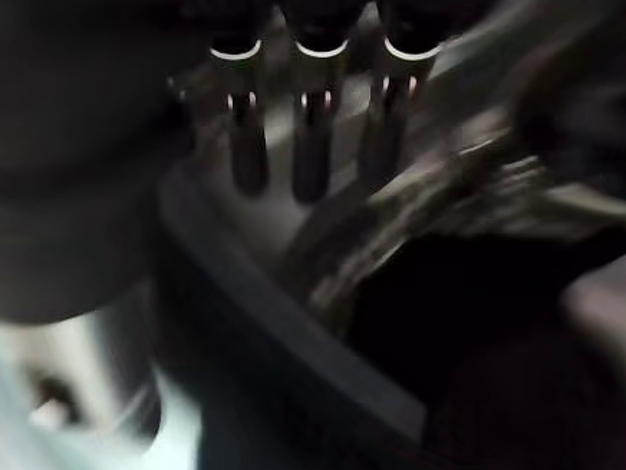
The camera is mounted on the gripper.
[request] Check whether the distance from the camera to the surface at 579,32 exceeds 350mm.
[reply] no
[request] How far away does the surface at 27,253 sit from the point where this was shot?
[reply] Estimated at 73mm.
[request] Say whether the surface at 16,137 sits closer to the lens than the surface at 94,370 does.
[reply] yes
